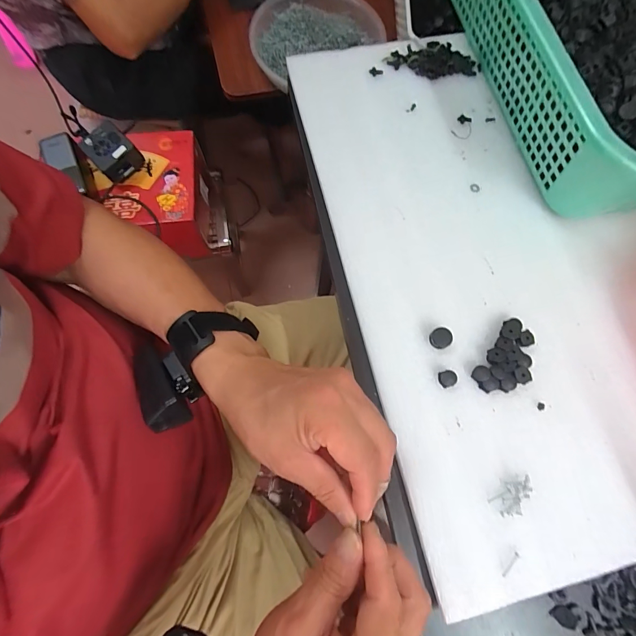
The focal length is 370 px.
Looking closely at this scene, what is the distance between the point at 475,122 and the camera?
380 mm

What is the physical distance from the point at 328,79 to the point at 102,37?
18.79 inches

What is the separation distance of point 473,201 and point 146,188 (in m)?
0.597

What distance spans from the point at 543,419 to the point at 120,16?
0.809m

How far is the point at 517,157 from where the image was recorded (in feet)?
1.222

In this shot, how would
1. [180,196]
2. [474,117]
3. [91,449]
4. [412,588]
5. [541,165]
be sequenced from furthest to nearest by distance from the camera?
1. [180,196]
2. [474,117]
3. [541,165]
4. [91,449]
5. [412,588]

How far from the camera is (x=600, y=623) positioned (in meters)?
0.267

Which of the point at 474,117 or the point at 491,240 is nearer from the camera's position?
the point at 491,240

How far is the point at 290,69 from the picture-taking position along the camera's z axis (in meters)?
0.394

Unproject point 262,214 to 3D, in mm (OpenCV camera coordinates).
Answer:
(-176, -327, 1175)

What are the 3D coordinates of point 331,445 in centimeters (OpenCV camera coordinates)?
(0.8, 7.4, 21.5)

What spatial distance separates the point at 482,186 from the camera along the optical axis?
0.363 metres

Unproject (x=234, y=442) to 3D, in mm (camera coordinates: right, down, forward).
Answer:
(-97, 143, 428)

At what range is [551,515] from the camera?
276 millimetres

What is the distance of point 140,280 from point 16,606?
0.228 m

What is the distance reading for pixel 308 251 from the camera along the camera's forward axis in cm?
111.4

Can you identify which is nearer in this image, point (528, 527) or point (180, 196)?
point (528, 527)

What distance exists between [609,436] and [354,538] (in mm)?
222

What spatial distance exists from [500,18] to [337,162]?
19.6 centimetres

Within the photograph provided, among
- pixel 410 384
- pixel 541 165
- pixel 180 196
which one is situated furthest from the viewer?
pixel 180 196

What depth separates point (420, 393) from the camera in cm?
30.3

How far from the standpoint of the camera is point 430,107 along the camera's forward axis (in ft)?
1.257
